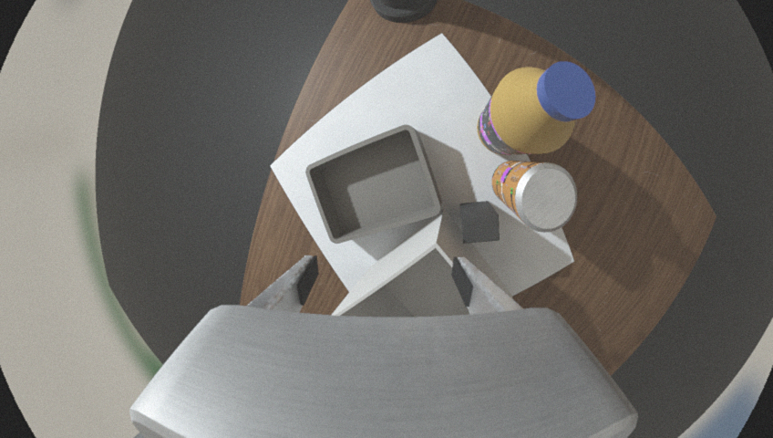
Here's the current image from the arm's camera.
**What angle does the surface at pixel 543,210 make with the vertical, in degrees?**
90°

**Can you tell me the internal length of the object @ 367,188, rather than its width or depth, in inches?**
5.3 inches

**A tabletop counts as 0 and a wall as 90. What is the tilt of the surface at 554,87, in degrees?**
0°

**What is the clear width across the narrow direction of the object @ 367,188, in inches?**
3.8 inches

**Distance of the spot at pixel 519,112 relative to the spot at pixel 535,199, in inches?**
2.6 inches

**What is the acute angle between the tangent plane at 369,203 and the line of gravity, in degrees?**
90°

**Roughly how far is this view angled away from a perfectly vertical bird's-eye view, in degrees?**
20°

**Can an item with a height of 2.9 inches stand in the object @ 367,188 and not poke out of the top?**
Nope

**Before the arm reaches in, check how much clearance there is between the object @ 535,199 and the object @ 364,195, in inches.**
2.6 inches

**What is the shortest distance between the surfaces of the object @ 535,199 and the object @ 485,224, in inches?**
0.5 inches

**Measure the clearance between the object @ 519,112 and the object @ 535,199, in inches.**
0.3 inches

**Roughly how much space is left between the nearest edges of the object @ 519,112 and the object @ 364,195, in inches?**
2.7 inches

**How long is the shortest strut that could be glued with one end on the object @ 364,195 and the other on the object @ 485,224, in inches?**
0.9 inches

